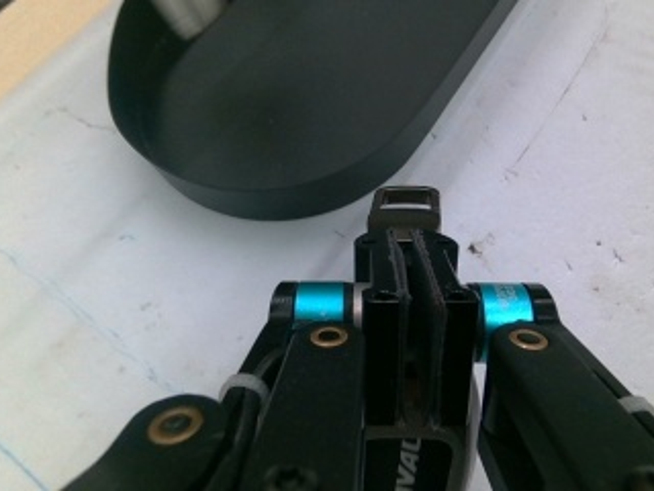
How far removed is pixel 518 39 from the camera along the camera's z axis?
0.713 ft

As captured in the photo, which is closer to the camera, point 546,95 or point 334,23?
point 546,95

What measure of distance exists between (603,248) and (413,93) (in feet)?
0.362

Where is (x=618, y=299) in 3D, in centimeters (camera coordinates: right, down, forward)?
(11.6, 2.2, 16.7)

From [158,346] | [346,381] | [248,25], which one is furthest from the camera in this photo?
[248,25]

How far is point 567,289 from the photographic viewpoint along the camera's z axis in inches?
6.72

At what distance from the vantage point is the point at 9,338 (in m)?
0.194

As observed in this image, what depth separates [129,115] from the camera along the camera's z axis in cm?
20.7

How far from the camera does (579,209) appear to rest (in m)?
0.182

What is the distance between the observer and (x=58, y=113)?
0.776ft

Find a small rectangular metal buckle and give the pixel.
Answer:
[407,201]

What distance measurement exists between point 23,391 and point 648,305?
25.0 centimetres

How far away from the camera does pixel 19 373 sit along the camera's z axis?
0.188 meters

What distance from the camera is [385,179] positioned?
0.196 m

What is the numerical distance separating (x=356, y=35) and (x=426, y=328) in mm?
192

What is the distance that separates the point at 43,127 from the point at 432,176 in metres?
0.196

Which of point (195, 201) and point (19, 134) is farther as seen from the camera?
point (19, 134)

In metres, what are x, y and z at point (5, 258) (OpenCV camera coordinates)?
(-0.144, 0.006, 0.209)
